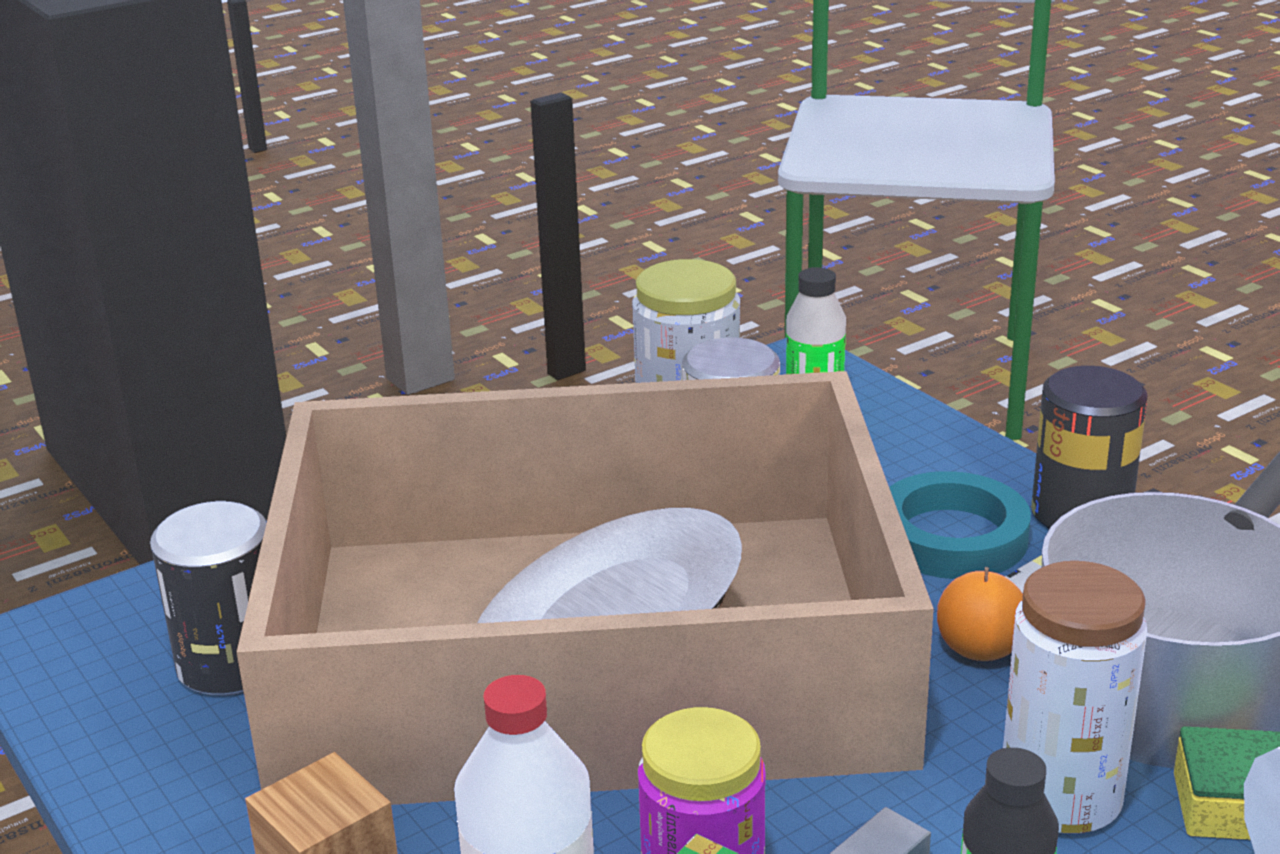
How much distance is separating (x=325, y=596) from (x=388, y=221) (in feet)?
5.953

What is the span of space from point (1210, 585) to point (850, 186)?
5.497ft

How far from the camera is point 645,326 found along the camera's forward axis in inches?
54.57

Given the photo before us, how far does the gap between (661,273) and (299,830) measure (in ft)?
2.010

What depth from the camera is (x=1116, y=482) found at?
125.0 cm

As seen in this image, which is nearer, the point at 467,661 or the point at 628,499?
the point at 467,661

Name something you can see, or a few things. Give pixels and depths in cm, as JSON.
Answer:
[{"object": "jar", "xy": [701, 783], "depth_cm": 90.4}]

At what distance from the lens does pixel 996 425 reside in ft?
9.792

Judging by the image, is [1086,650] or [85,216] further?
[85,216]

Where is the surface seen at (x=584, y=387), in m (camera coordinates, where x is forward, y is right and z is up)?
(1.251, -0.040, 0.029)

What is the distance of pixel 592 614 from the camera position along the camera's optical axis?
114.1cm

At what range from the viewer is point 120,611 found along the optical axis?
4.039 ft

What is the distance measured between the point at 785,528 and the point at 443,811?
37.6cm

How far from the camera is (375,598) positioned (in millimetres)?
1231

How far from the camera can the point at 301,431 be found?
1.206m

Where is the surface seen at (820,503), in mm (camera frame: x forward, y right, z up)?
(1299, 136, -57)

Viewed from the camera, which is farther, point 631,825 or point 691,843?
point 631,825

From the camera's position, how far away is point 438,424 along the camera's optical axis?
1245 millimetres
